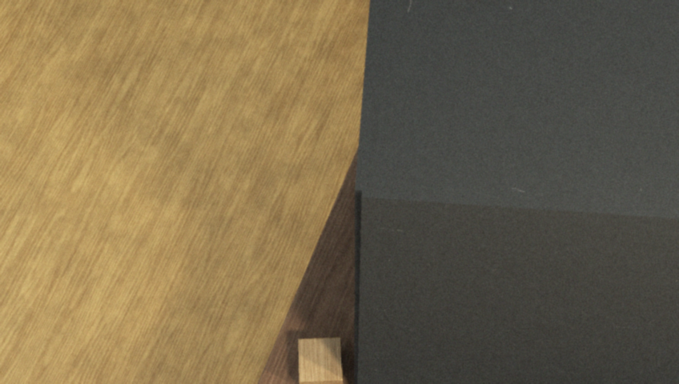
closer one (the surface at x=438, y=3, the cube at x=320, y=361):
The surface at x=438, y=3
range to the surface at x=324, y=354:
100.3 cm
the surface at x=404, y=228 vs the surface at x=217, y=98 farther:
The surface at x=217, y=98
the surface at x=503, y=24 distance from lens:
50.4 cm
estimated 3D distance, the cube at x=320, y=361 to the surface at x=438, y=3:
57.9 cm
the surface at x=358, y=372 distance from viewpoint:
91.1 cm
